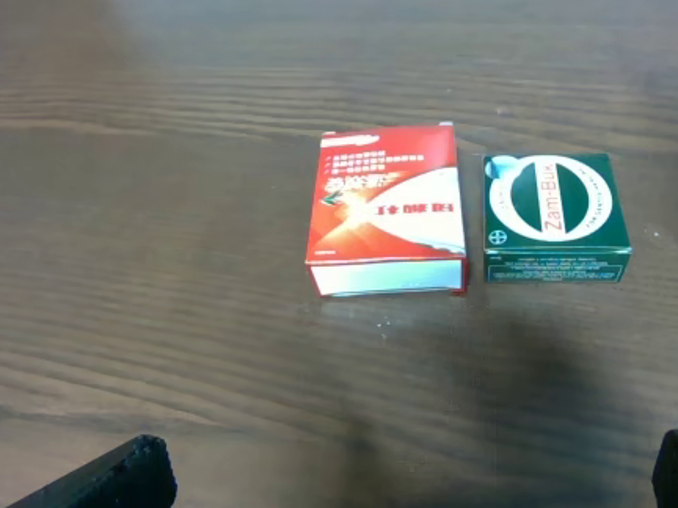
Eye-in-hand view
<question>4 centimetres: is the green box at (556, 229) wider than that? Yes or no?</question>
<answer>yes</answer>
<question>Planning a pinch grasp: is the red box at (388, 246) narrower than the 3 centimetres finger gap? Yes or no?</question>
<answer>no</answer>
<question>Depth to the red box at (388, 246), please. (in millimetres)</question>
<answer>Somewhere near 226 millimetres.</answer>
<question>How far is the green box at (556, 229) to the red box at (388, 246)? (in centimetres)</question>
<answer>They're about 7.5 centimetres apart.</answer>
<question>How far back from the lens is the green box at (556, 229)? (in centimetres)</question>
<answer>22.6 centimetres.</answer>
